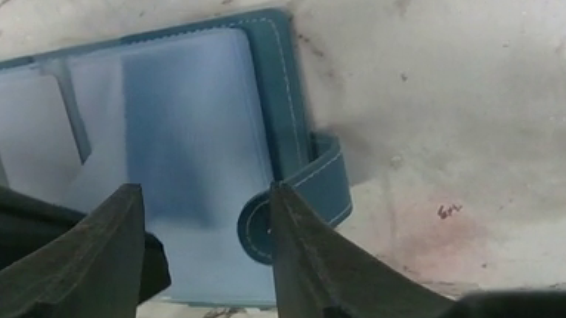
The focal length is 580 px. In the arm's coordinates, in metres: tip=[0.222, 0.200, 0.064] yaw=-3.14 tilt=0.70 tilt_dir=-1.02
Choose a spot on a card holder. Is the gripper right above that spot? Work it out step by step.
Card holder: at (189, 111)
Where the gripper would land: (264, 146)
Offset right in the image ≈ -0.026 m
Offset up in the image ≈ 0.009 m
Image right, in the arm's axes = (cos(yaw), sin(yaw)) = (cos(-3.14), sin(-3.14)) = (-1.000, -0.002)
Image up, in the arm's axes = (-sin(yaw), cos(yaw)) = (0.002, -1.000)
Move = offset right × image right + offset up × image up = -0.026 × (-1.000, -0.002) + 0.009 × (0.002, -1.000) = (0.026, -0.009) m
Goal = tip + move = (0.222, 0.200) + (0.026, -0.009) = (0.248, 0.191) m
Length of the move = √(0.026² + (-0.009)²) = 0.028 m
Lined up (within 0.02 m)? 0.028 ≥ 0.02, so no
